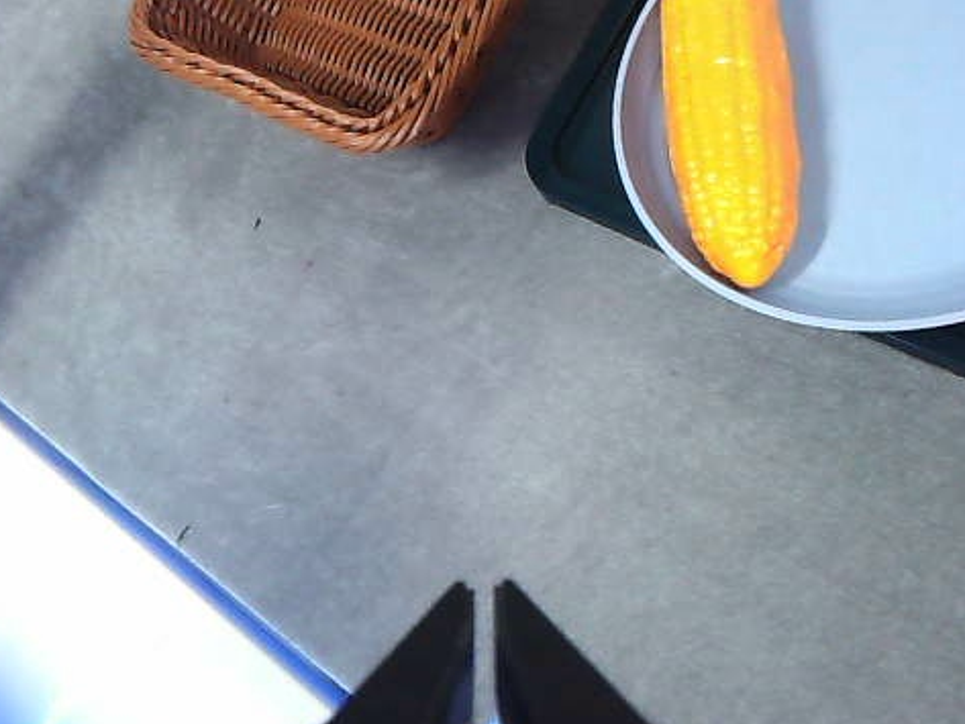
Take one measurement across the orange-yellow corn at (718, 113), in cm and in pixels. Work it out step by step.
True size ~ 4.7 cm
Edges: (663, 119), (795, 107)
Apparent size = sqrt((795 - 663)**2 + (119 - 107)**2) = 133 px
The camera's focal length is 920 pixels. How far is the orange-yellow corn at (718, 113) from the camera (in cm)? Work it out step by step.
Distance = focal length * true size / apparent size = 920 * 4.7 / 133 = 32.5 cm
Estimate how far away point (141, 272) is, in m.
0.48
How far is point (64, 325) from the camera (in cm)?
49.2
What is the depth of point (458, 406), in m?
0.39
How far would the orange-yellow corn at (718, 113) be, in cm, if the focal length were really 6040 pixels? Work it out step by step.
Distance = focal length * true size / apparent size = 6040 * 4.7 / 133 = 213.4 cm
